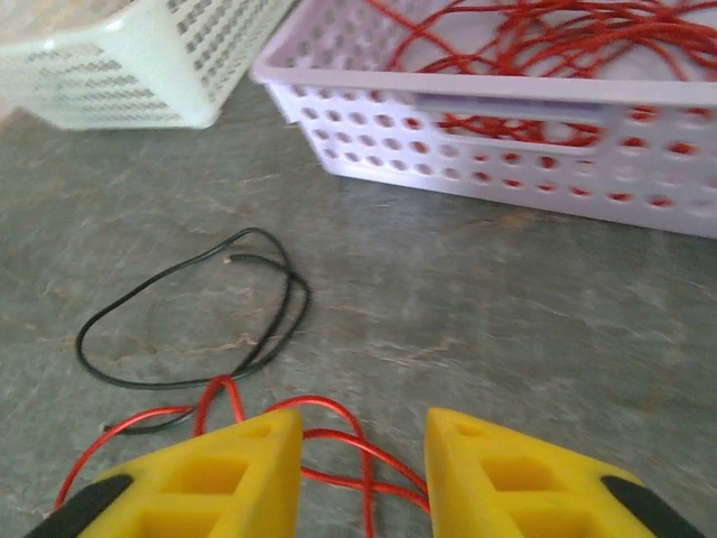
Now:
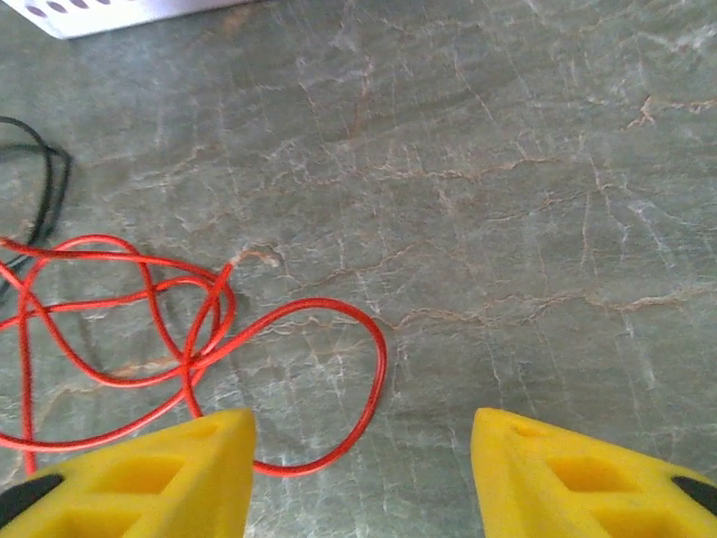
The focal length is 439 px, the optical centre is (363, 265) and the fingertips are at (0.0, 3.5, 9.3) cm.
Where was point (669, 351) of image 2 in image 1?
out of view
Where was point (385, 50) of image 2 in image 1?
[699, 323]
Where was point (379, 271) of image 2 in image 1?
out of view
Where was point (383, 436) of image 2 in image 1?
out of view
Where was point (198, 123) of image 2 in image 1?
[456, 313]
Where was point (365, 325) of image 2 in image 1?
out of view
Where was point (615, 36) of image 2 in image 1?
out of view
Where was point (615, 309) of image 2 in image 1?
out of view
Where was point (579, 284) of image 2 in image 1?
out of view
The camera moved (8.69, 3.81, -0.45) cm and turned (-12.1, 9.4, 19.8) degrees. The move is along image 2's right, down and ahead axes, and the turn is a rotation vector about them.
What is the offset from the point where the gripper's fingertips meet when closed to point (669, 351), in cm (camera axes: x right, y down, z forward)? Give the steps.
Match in image 1: out of view, so can't triangulate
Depth ≈ 13.2 cm
Right of the camera = (x - centre x) × depth / focal length = (669 - 363) × 13.2 / 439 = 9.2 cm
Down from the camera = (y - centre y) × depth / focal length = (351 - 265) × 13.2 / 439 = 2.6 cm
Offset = (right, down, depth) - fingertips = (9.2, 2.6, 13.2) - (0.0, 3.5, 9.3) = (9.2, -0.9, 3.9) cm
Between the fingers? no
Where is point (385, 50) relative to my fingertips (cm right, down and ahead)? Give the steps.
Match in image 1: (699, 323)
Lens distortion: small
Without the rotation = (699, 323) rotated by (12.1, -9.4, -19.8) degrees = (588, 134)
Shift in x = 588 - 385 = 203 px
Pixels from centre = 588 - 363 = 225 px
Depth = (focal length × move right - pixels from centre × move ahead) / shift = (439 × 8.69 - 225 × (-0.45)) / 203 = (3814.91 - (-101.25)) / 203 = 3916.16 / 203 = 19.3 cm
Right of the camera = (x - centre x) × depth / focal length = (385 - 363) × 19.3 / 439 = 1.0 cm
Down from the camera = (y - centre y) × depth / focal length = (50 - 265) × 19.3 / 439 = -9.5 cm
Offset = (right, down, depth) - fingertips = (1.0, -9.5, 19.3) - (0.0, 3.5, 9.3) = (1.0, -13.0, 10.0) cm
Between the fingers? no
